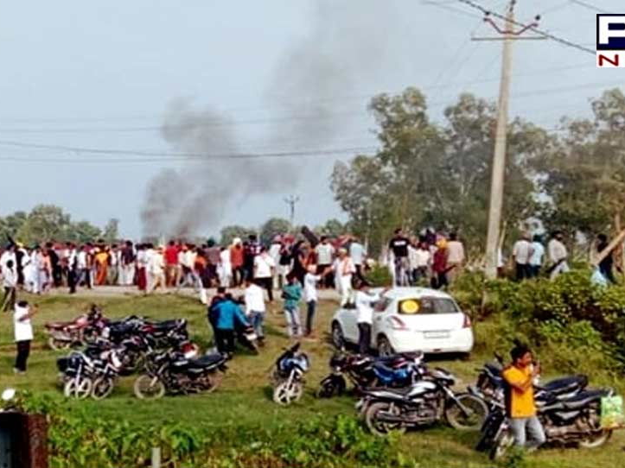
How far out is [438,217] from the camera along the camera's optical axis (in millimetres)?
54392

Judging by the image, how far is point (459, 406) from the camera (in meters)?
18.1

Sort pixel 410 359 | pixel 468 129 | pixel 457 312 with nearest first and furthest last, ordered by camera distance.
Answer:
1. pixel 410 359
2. pixel 457 312
3. pixel 468 129

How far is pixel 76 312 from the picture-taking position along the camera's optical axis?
109 ft

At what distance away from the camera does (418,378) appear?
1876cm

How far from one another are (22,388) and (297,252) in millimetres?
8878

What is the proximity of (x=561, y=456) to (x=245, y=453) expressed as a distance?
4.38 meters

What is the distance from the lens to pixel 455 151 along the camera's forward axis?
178 feet

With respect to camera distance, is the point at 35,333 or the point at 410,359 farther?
the point at 35,333

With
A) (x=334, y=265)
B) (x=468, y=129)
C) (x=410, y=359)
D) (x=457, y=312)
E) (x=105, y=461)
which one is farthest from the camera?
(x=468, y=129)

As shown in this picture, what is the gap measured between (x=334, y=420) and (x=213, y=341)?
33.2ft

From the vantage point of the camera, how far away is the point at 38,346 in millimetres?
28596

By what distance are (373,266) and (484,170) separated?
64.3ft

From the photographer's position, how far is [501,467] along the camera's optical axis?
15526 millimetres

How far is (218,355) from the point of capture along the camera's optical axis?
22155 millimetres

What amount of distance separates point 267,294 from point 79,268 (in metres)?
9.46

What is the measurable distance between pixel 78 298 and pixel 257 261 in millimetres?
8560

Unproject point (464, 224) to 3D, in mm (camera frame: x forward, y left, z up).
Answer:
(53365, -6855, 409)

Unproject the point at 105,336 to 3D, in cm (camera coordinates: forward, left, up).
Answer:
(2551, 452, -223)

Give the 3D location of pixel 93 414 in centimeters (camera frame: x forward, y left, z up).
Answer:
(1887, 353, -291)

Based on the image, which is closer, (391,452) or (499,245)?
(391,452)

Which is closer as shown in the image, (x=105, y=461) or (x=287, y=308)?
(x=105, y=461)

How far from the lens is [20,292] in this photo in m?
36.6
